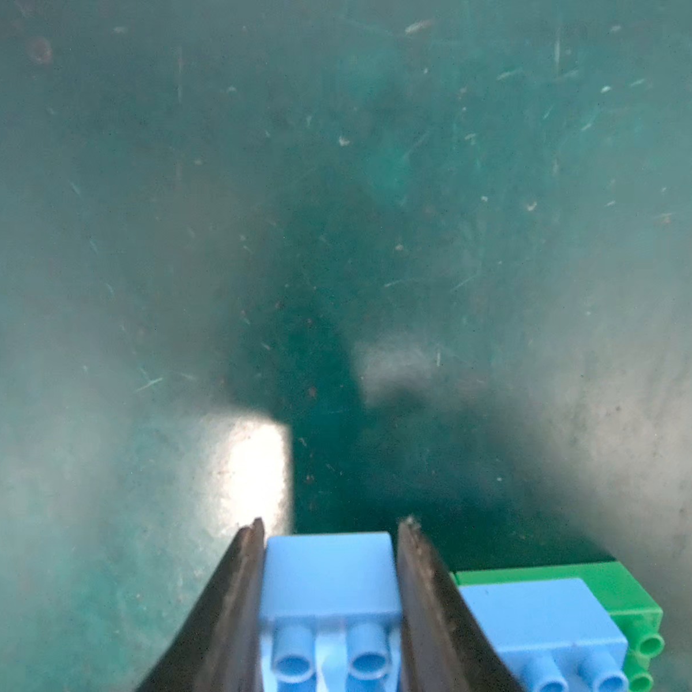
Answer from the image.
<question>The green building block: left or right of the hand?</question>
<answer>Right.</answer>
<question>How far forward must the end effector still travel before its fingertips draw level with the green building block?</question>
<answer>1.5 cm.</answer>
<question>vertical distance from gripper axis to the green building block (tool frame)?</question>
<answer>4.2 cm down.</answer>
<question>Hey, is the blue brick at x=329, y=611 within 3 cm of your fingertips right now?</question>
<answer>Yes.</answer>
